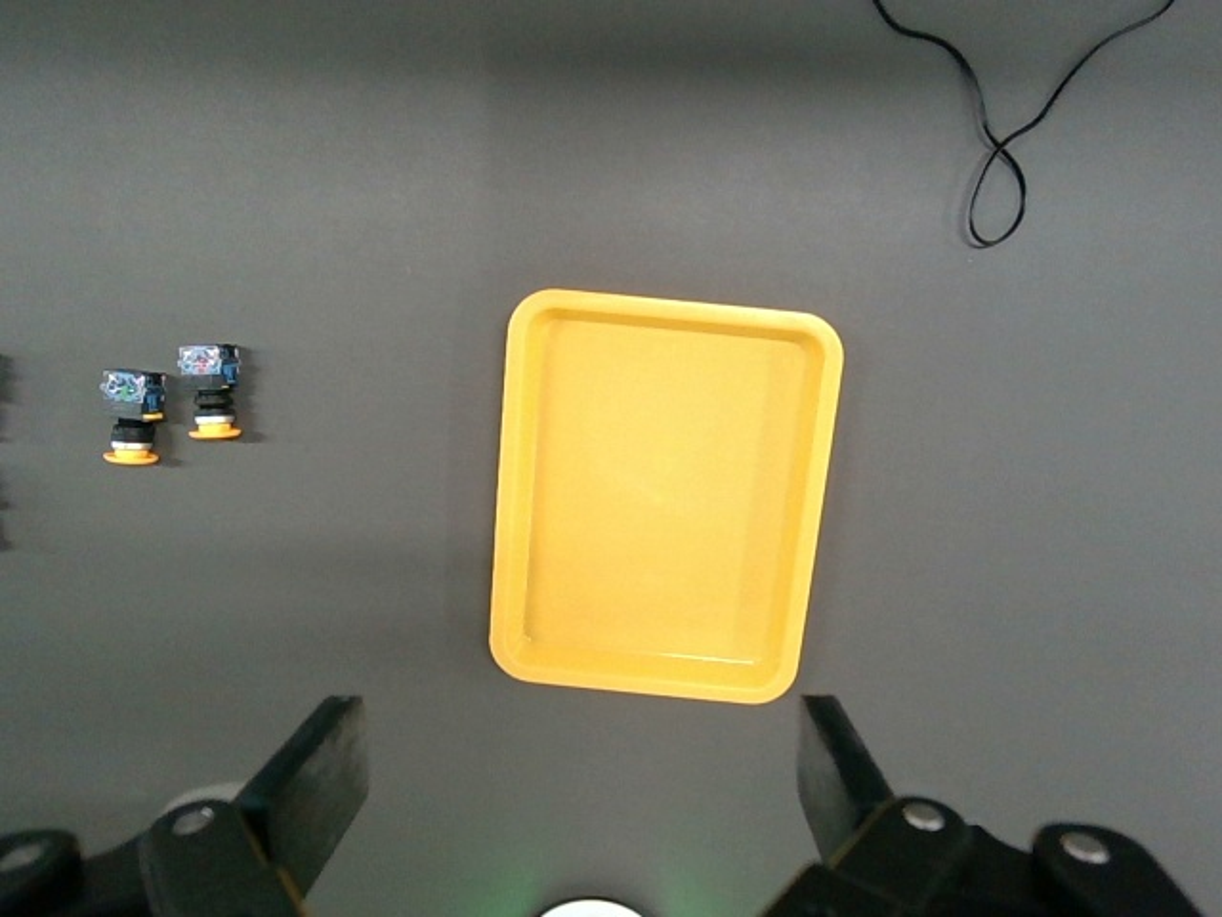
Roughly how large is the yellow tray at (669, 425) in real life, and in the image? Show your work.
Real size ~ 33.3 cm
Opposite edges: (641, 692), (679, 303)
Size in pixels = sqrt((679 - 641)**2 + (692 - 303)**2) = 391 px
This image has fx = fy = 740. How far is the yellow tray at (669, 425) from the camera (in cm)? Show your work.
Distance from the camera = focal length * real size / size in pixels = 740 * 33.3 / 391 = 63.0 cm
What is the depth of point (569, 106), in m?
0.577
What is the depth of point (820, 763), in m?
0.130
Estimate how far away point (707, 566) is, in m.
0.643
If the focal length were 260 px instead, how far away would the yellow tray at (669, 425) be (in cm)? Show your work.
Distance from the camera = focal length * real size / size in pixels = 260 * 33.3 / 391 = 22.1 cm
